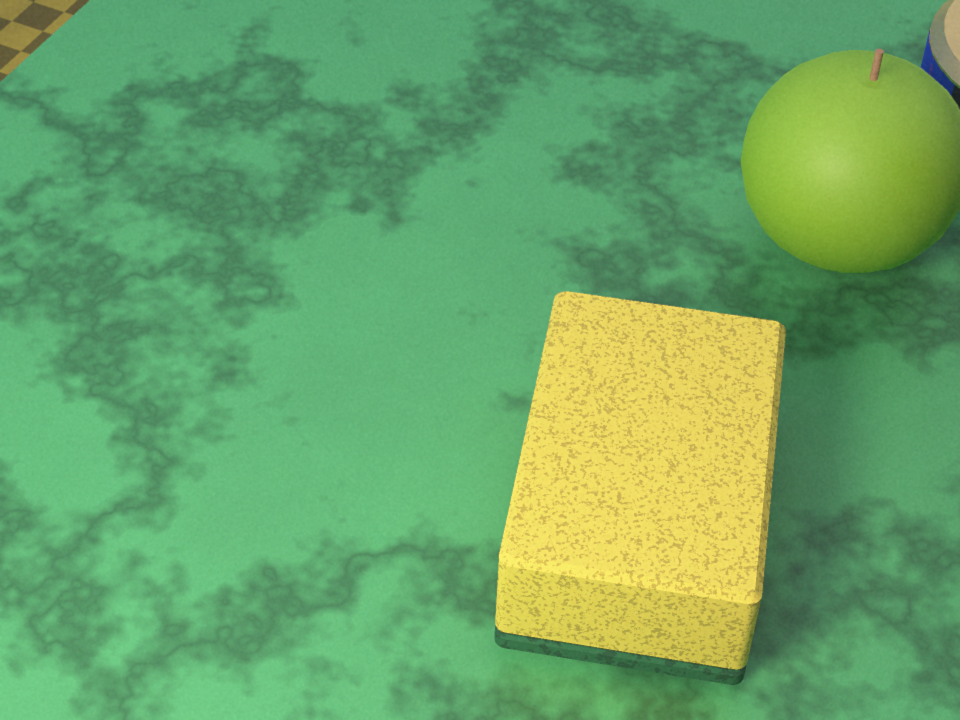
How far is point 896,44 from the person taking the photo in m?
0.702

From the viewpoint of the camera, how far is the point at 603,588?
1.578 feet

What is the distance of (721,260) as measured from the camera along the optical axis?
0.617m

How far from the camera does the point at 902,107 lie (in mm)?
572

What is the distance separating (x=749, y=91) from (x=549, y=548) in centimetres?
25.6

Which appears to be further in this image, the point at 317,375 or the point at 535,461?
the point at 317,375

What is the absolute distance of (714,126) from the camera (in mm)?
665

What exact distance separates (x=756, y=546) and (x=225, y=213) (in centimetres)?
22.9

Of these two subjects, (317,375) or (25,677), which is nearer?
(25,677)

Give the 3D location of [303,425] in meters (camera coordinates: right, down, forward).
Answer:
(-0.052, 0.019, 0.561)

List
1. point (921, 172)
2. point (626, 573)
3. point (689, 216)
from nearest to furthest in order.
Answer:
point (626, 573) < point (921, 172) < point (689, 216)

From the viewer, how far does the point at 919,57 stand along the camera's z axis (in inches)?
27.44

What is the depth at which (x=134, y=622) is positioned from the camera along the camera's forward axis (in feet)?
1.672

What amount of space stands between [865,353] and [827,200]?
0.167 feet

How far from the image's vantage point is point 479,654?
19.91 inches

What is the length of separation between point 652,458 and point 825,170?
120 mm

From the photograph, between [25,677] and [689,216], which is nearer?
[25,677]

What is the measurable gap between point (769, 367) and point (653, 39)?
0.208 meters

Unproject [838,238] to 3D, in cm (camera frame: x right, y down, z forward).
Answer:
(10.9, -3.7, 58.0)

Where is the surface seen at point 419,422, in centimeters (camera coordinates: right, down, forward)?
(-1.8, 1.8, 56.3)

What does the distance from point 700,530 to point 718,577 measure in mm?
15

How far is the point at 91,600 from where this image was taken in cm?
51.4

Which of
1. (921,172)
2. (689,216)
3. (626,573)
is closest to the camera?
(626,573)
